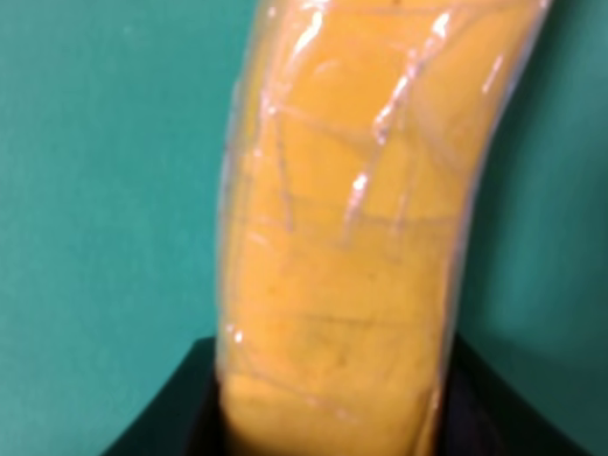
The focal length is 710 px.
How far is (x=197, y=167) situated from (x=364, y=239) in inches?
1.56

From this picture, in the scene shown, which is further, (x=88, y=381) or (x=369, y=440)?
(x=88, y=381)

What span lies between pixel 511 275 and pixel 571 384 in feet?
0.08

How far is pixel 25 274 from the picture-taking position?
0.403 ft

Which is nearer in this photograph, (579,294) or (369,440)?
(369,440)

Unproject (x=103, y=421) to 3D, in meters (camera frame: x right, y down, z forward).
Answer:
(-0.036, 0.035, 0.129)

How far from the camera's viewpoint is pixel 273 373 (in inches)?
3.72

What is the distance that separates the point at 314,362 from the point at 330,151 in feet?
0.09

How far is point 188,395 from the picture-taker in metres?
0.10

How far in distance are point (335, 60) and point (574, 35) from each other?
0.05 m

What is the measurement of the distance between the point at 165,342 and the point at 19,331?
25 mm

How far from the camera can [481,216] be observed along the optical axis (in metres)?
0.12

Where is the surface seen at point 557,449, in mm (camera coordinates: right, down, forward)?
(30, 27, 87)

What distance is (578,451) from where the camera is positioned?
8.7 centimetres

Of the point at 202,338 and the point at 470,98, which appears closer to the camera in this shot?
the point at 470,98

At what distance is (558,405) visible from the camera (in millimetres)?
129

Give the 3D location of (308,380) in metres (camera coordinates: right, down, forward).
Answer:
(0.001, 0.020, 0.095)

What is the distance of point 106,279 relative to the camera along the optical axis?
0.405 feet

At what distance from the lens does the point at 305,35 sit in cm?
8.7

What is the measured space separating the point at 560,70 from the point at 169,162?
66 mm

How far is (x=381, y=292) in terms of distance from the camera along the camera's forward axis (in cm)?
9.3
